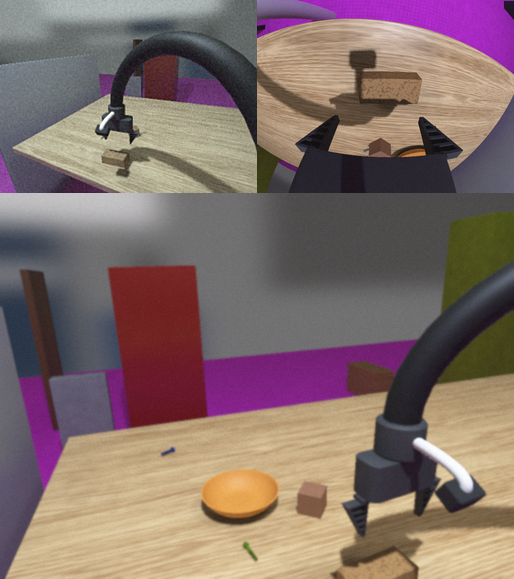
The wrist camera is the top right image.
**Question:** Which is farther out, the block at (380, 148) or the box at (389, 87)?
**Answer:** block

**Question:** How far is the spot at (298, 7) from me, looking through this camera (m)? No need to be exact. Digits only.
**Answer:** 0.25

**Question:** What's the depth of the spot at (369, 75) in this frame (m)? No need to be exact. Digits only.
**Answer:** 0.19

